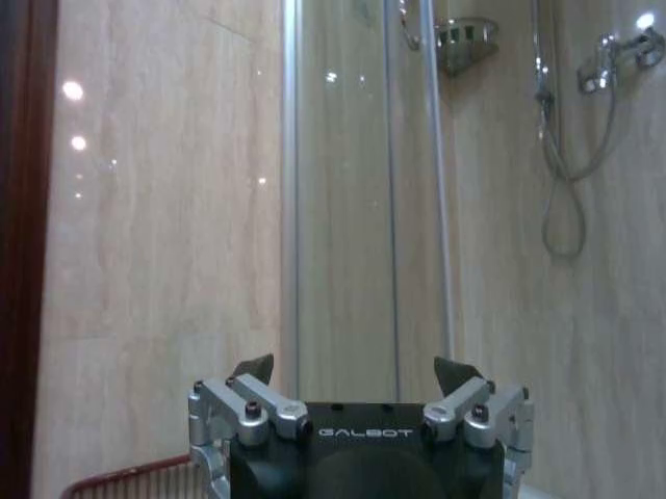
Looking through the camera, point (131,49) is about 0.760 m away.
Between point (122,86) and point (461,229), the nearer to the camera turns out to be point (122,86).
In this image, the depth of point (513,60) is roughly 1.329 m.
